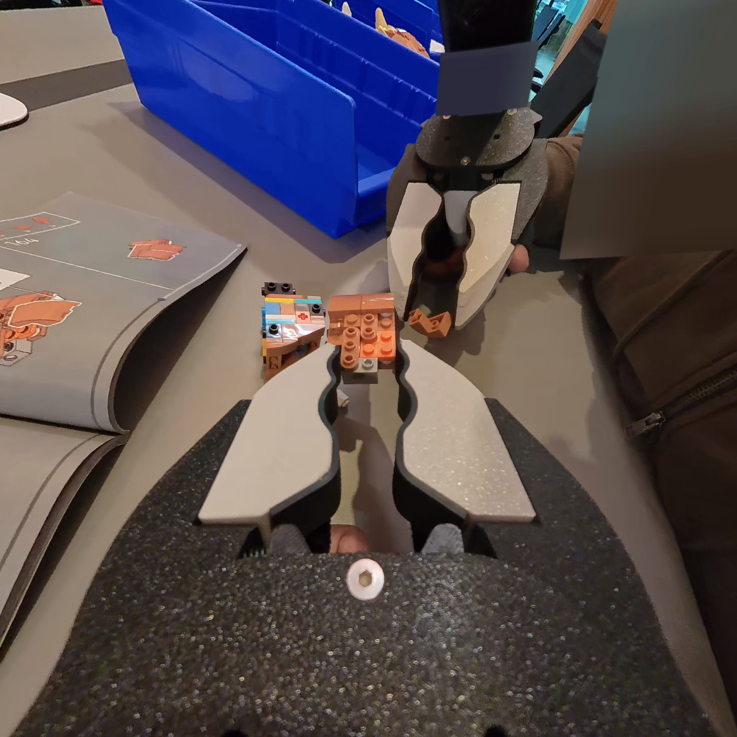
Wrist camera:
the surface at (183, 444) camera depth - 15.2 cm.
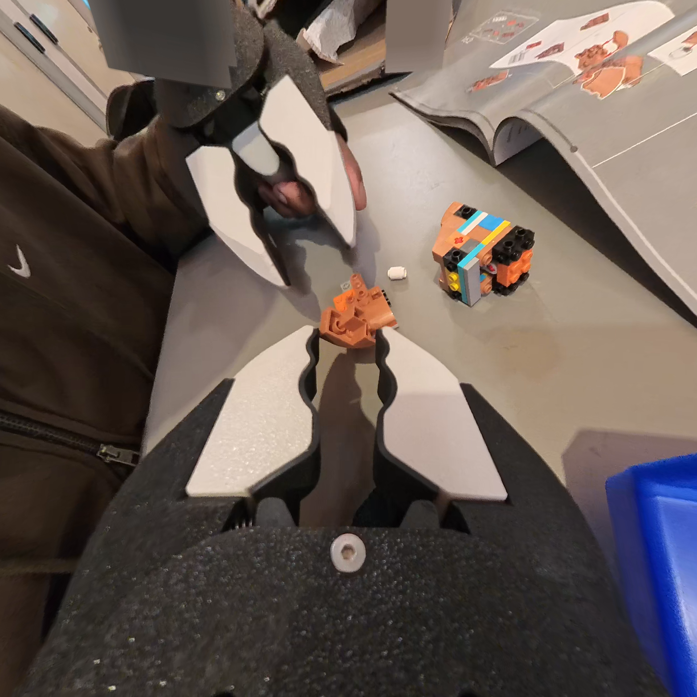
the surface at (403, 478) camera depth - 6.9 cm.
